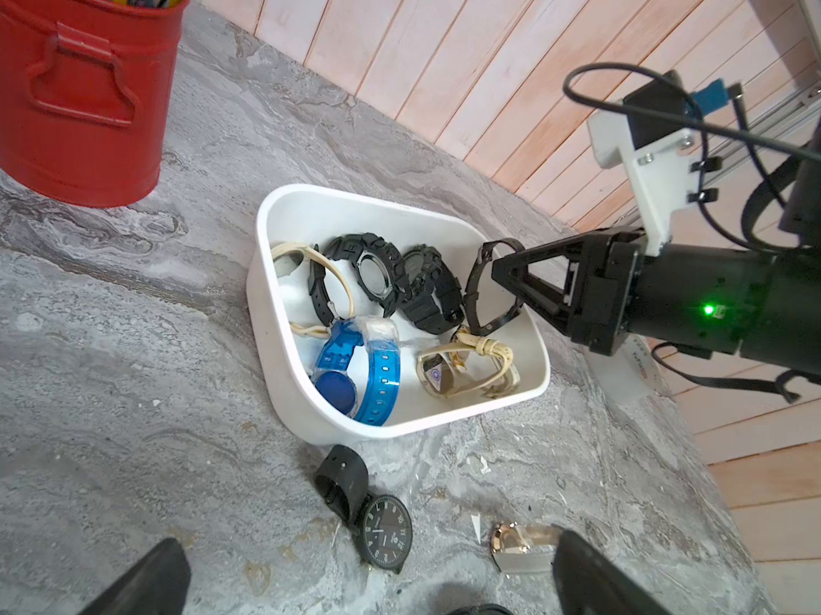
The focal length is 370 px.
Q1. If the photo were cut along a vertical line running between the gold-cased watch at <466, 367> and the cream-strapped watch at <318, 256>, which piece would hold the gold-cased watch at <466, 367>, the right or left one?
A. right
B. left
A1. A

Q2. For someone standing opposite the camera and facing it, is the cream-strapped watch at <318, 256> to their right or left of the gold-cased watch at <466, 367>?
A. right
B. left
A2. A

